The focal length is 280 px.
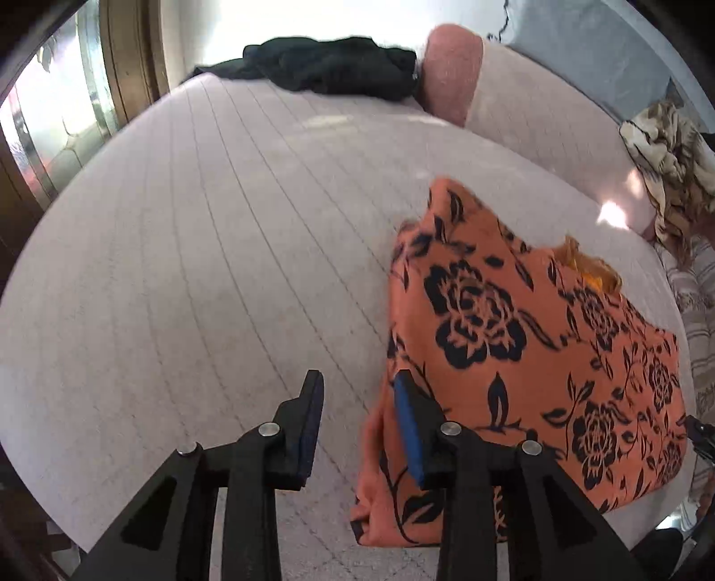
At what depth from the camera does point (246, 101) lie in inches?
12.47

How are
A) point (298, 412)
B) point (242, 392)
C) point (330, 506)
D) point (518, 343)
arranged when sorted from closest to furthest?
point (298, 412)
point (330, 506)
point (242, 392)
point (518, 343)

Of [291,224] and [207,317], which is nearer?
[207,317]

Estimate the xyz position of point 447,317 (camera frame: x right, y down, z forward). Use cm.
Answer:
(5.7, 0.6, 16.6)

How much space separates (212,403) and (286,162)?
0.238 m

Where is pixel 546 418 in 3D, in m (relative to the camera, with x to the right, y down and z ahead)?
(0.130, 0.075, 0.144)

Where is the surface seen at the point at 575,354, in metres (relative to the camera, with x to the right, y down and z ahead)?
(0.183, 0.039, 0.174)

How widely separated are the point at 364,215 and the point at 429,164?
0.143m

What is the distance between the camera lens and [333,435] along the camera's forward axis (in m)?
0.144

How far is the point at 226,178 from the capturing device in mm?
231

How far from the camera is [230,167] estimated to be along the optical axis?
0.240 meters

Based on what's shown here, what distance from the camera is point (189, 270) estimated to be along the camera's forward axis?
0.177 meters

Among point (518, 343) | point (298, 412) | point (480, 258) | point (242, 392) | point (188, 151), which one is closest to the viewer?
point (298, 412)

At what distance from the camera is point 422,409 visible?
0.090 m

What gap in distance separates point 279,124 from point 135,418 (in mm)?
358

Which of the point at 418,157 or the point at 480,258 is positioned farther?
the point at 418,157

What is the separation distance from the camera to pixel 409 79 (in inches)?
13.54

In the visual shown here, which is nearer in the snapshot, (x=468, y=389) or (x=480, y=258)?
(x=468, y=389)

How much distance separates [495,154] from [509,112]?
0.443ft

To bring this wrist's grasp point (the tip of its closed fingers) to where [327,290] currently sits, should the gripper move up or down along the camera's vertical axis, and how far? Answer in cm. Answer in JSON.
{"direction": "up", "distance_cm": 4.7}

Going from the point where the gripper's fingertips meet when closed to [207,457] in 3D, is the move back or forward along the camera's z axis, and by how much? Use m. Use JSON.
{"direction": "back", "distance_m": 0.064}

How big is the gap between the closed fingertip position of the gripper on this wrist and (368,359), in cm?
4.1

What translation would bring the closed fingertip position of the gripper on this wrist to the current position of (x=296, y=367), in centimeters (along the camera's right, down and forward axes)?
(-3.5, 0.1, 2.8)

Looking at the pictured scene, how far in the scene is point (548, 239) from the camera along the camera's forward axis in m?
0.277

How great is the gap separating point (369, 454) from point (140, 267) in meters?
0.215

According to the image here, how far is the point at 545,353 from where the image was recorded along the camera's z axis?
167 mm

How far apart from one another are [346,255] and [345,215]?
0.045 meters
